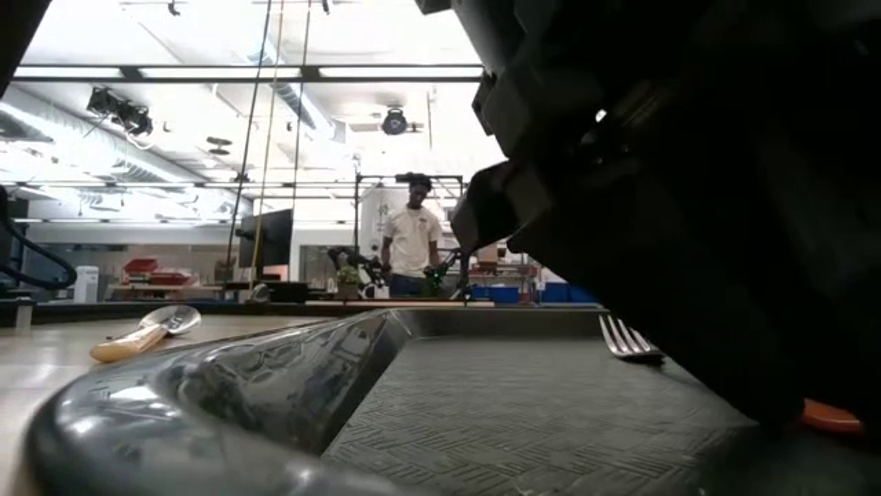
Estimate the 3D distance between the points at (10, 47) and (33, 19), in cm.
2.8
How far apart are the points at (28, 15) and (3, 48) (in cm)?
3.2
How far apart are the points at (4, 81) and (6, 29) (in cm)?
4.4
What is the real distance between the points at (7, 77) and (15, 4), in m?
0.060
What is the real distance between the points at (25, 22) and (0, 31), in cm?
1.6
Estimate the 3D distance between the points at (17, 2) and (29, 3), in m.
0.006
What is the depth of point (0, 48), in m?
0.312
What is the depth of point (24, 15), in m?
0.304
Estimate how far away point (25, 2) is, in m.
0.298
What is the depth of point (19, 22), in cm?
30.6
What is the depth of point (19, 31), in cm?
30.9
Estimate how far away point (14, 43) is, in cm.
31.4
